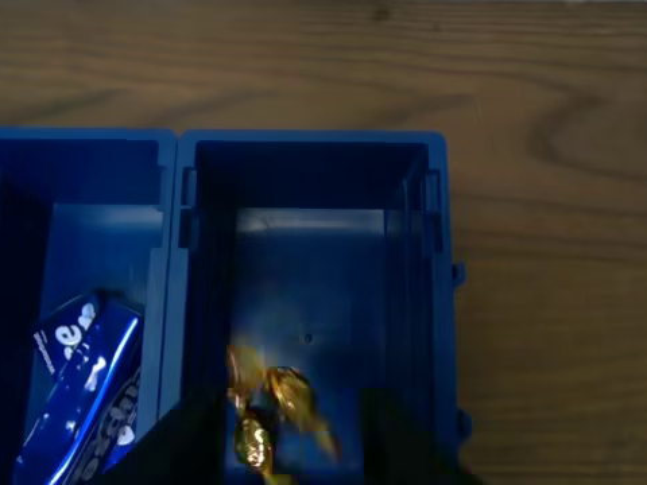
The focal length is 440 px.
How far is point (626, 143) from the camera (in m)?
0.255
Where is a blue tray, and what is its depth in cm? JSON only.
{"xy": [313, 274], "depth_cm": 23.7}
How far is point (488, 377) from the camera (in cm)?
23.0
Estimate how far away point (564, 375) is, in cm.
23.0
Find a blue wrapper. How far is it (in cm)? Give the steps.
Location: (93, 379)
Opposite edges: (56, 387), (127, 422)
Size in pixels = sqrt((127 - 56)**2 + (422 - 387)**2) = 79 px
Actual size ~ 3.4 cm
Distance from the camera = focal length * actual size / size in pixels = 440 * 3.4 / 79 = 18.9 cm
